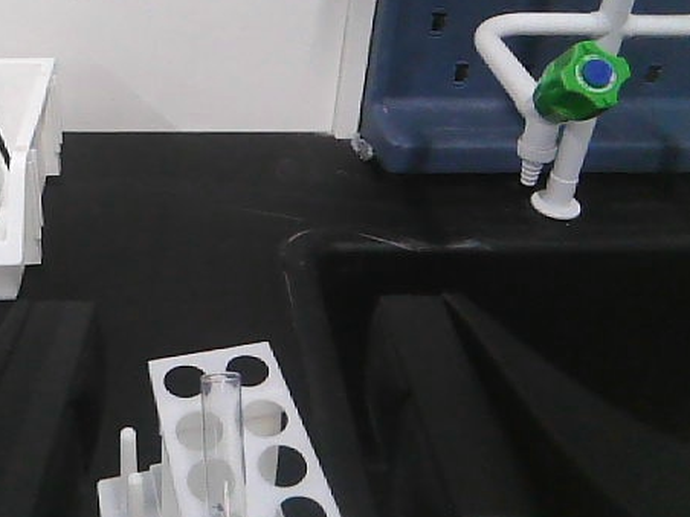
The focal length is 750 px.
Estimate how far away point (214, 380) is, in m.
0.338
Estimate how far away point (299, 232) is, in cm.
67.6
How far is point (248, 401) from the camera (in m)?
0.389
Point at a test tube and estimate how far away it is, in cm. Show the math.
Pixel: (225, 467)
Edges: (204, 456), (243, 455)
Span in pixels = √((243 − 204)² + (456 − 455)²) = 39 px
Physical span ≈ 1.9 cm
Depth = focal length × physical span ÷ span in pixels = 750 × 1.9 ÷ 39 = 36.5 cm
